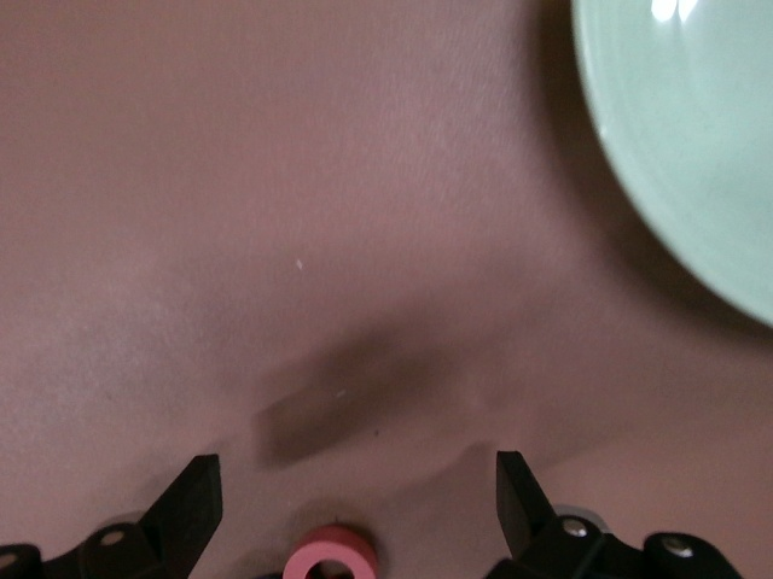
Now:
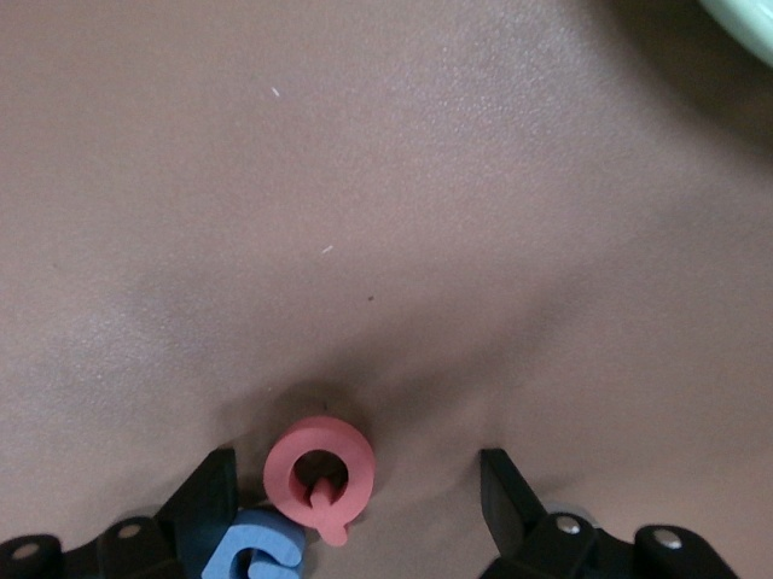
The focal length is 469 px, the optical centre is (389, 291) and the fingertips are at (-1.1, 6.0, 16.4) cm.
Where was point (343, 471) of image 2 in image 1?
[350, 575]
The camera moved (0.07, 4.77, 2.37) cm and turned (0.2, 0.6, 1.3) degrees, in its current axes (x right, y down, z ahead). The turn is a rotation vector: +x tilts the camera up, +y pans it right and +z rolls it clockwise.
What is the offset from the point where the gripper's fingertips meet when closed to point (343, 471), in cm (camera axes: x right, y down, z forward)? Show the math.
Match in image 1: (350, 575)
Lens distortion: small
With the camera's turn undone = (350, 575) rotated by (-0.2, -0.6, -1.3) degrees = (351, 578)
Parallax in y = 578 − 471 = 107 px
Pixels from centre = 578 − 291 = 287 px
Depth = (focal length × move down − pixels from centre × move ahead) / parallax = (469 × 4.77 − 287 × 2.37) / 107 = (2237.13 − 680.19) / 107 = 1556.94 / 107 = 14.6 cm
Right of the camera = (x − centre x) × depth / focal length = (343 − 389) × 14.6 / 469 = -1.4 cm
Down from the camera = (y − centre y) × depth / focal length = (471 − 291) × 14.6 / 469 = 5.6 cm
Offset = (right, down, depth) − fingertips = (-1.4, 5.6, 14.6) − (-1.1, 6.0, 16.4) = (-0.3, -0.4, -1.8) cm
If I closed now, would that point be between the fingertips? yes
